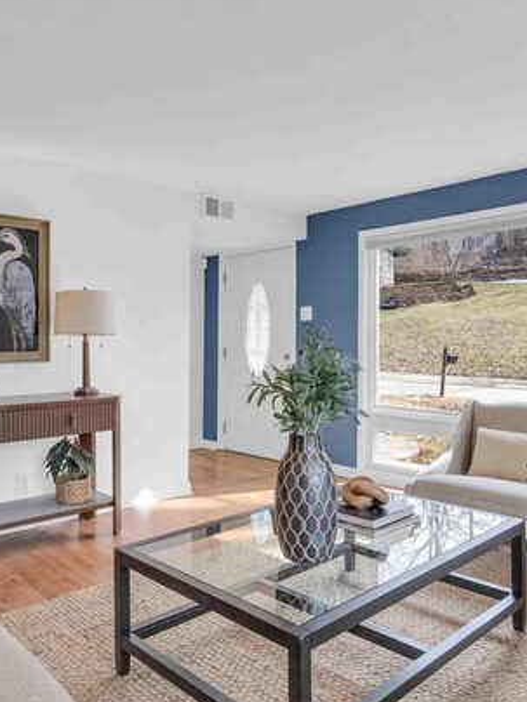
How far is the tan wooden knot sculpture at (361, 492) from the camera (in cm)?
234.4
